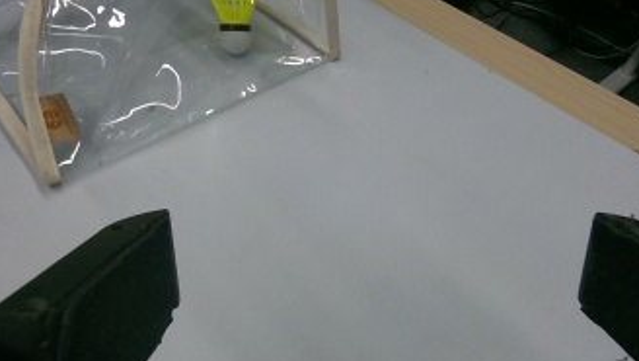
Would you say the point at 567,26 or the small brown tag seen at 57,118 is farther from the camera?

the point at 567,26

Who's farther from the camera here, the point at 556,207 or the point at 567,80?

the point at 567,80

Next, the distance between the point at 567,26 and the small brown tag seen at 57,118. Report lengths in centimetres.

approx. 181.5 cm

depth of the point at 57,225
Report lengths in centimetres.

approx. 26.8 cm

How much is the distance from the point at 57,225 to the point at 556,207? Report lengths in centimetres.

approx. 32.4 cm

